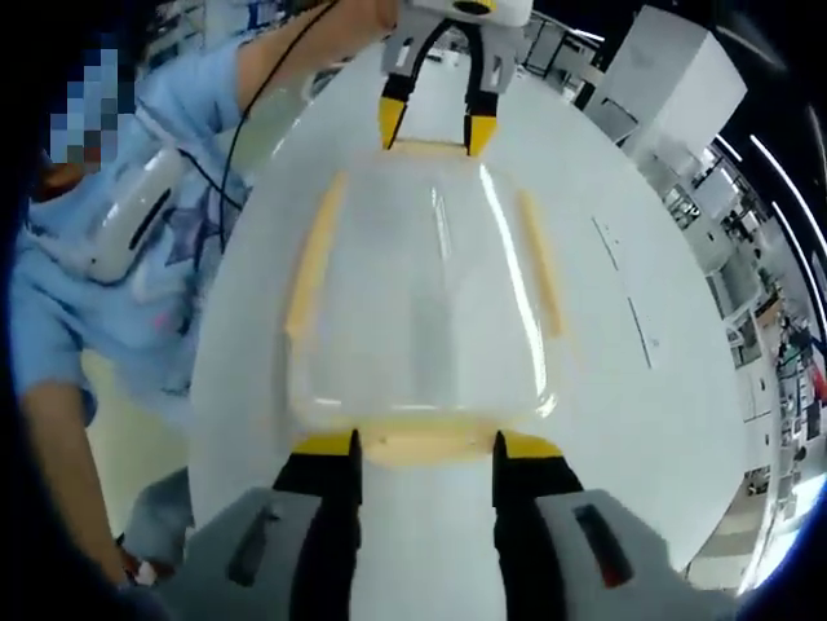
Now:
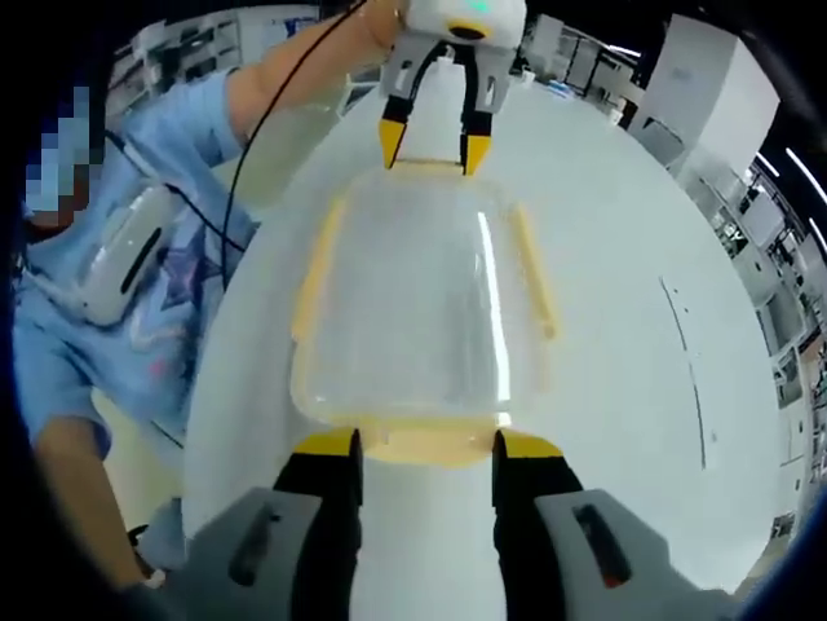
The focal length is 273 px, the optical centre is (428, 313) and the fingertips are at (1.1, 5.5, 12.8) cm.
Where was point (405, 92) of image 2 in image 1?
[406, 70]
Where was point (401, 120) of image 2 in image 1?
[402, 99]
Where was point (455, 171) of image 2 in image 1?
[458, 152]
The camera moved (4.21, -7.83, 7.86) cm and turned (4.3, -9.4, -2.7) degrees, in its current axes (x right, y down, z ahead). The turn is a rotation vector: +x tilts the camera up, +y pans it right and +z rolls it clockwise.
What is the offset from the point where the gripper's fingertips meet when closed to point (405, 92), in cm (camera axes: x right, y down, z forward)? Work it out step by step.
In image 1: (406, 70)
Lens distortion: large, but it has little effect on this depth
With the camera's turn undone = (406, 70) rotated by (-4.3, 9.4, 2.7) degrees = (461, 104)
Disparity in x = 461 - 405 = 56 px
Pixels from centre = 461 - 428 = 33 px
Depth = (focal length × move right - pixels from centre × move ahead) / disparity = (273 × 4.21 - 33 × 7.86) / 56 = (1149.33 - 259.38) / 56 = 889.95 / 56 = 15.9 cm
Right of the camera ≈ -1.8 cm
Down from the camera ≈ -17.1 cm
Offset = (right, down, depth) - fingertips = (-1.8, -17.1, 15.9) - (1.1, 5.5, 12.8) = (-2.9, -22.6, 3.1) cm
Between the fingers? no
